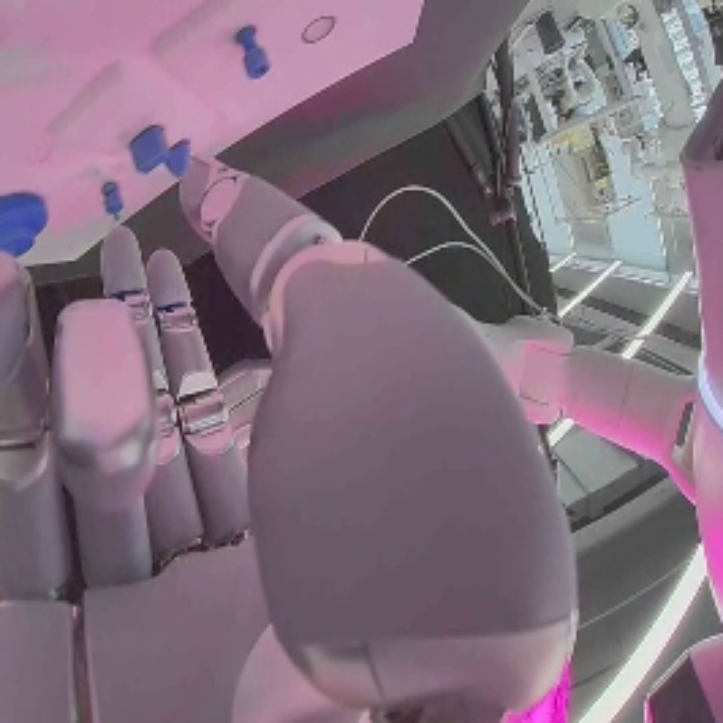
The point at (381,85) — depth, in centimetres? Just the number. 33
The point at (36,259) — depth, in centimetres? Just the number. 24
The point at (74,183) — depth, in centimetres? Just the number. 18
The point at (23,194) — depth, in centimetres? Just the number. 15
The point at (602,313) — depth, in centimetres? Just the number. 391
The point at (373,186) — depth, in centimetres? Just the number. 68
